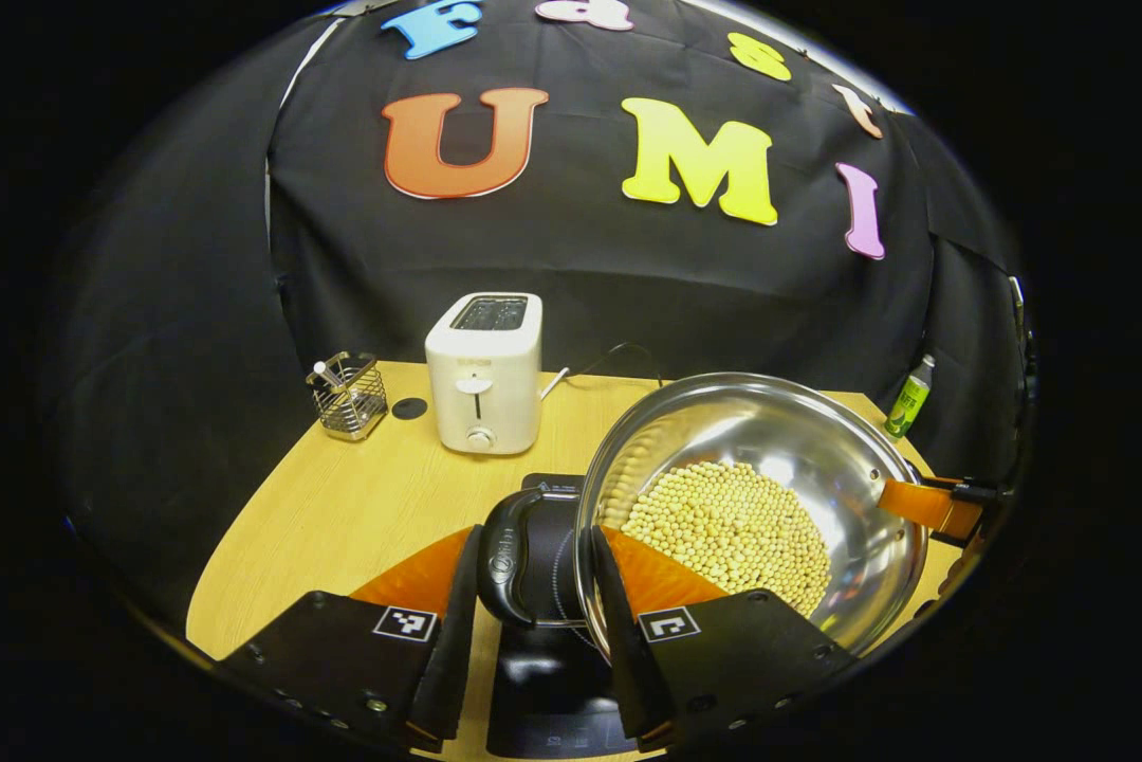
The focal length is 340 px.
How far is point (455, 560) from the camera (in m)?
0.109
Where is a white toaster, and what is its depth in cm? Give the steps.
Location: (481, 345)
Endpoints: (430, 371), (539, 374)
Apparent span = √((539 - 430)² + (374 - 371)²) = 109 px
Physical span ≈ 11.0 cm
Depth = focal length · physical span / apparent span = 340 · 11.0 / 109 = 34.3 cm
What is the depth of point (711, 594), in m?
0.077
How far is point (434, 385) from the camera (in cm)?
33.9
